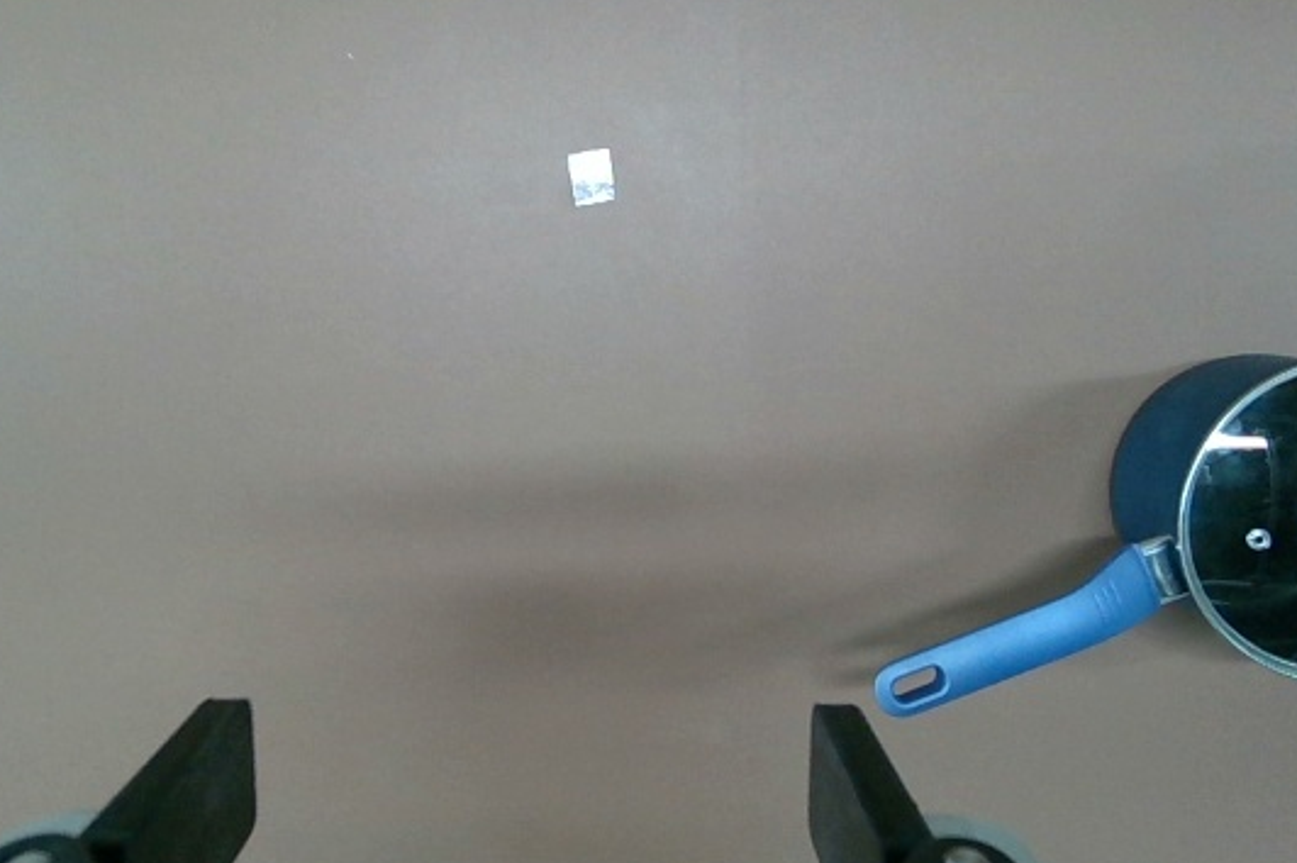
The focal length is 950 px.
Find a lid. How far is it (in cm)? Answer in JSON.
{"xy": [1273, 537], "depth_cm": 48.0}
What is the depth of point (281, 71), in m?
0.562
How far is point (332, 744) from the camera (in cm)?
59.4
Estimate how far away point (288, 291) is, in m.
0.572
